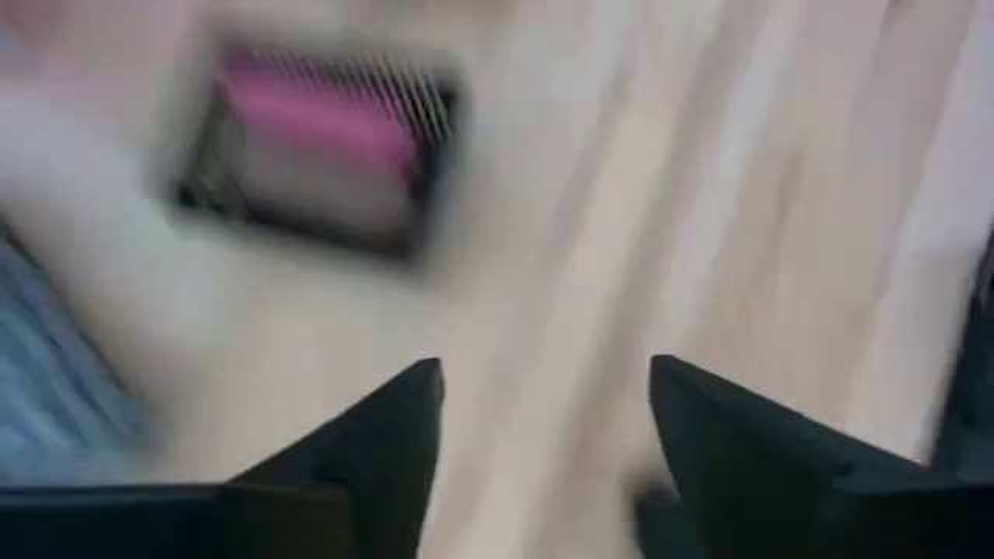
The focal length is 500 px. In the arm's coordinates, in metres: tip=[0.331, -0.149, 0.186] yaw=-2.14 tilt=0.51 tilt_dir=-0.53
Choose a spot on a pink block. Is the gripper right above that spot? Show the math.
Pink block: at (319, 124)
Going straight down, the gripper lands at: (527, 367)
Gap right in the picture ≈ -0.121 m
Gap up in the picture ≈ 0.141 m
Picture right, in the arm's axes = (cos(yaw), sin(yaw)) = (cos(-2.14), sin(-2.14)) = (-0.539, -0.842)
Picture up, in the arm's axes = (-sin(yaw), cos(yaw)) = (0.842, -0.539)
Move = gap right * picture right + gap up * picture up = -0.121 * (-0.539, -0.842) + 0.141 * (0.842, -0.539) = (0.184, 0.026) m
Goal = tip + move = (0.331, -0.149) + (0.184, 0.026) = (0.515, -0.123) m
Length of the move = sqrt(0.184^2 + 0.026^2) = 0.186 m
Lined up (within 0.02 m)? 0.186 >= 0.02, so no
